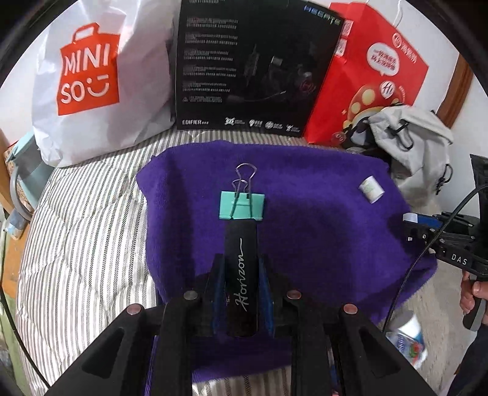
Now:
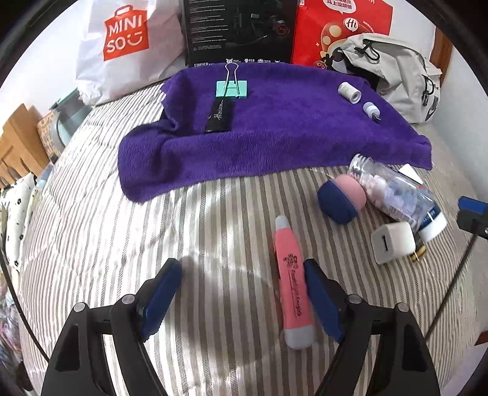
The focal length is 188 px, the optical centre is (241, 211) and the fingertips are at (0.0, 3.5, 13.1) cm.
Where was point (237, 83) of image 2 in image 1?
[251, 197]
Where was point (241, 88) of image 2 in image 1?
[255, 206]
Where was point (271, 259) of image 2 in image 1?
out of view
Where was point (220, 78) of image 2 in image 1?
[224, 174]
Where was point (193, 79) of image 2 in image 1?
[184, 171]
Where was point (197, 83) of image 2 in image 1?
[190, 181]
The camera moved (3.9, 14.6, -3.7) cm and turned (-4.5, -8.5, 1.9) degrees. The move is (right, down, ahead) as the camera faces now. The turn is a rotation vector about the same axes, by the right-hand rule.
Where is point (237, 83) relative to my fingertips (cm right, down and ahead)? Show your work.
Match in image 1: (251, 197)
Lens distortion: too large to triangulate
Depth by eye ~ 20.8 cm
Right of the camera ~ -0.4 cm
Down from the camera ~ -17.2 cm
From the fingertips = (right, down, depth) - fingertips = (-0.4, -17.2, 20.8) - (0.0, 3.5, 13.1) = (-0.4, -20.7, 7.7) cm
Is that point where the fingertips would close? no
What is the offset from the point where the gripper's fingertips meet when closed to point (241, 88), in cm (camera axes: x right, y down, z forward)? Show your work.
Match in image 1: (255, 206)
Lens distortion: too large to triangulate
Depth by eye ~ 21.2 cm
Right of the camera ~ 0.0 cm
Down from the camera ~ -16.5 cm
From the fingertips = (right, down, depth) - fingertips = (0.0, -16.5, 21.2) - (0.0, 3.5, 13.1) = (0.0, -20.0, 8.1) cm
Is that point where the fingertips would close? no
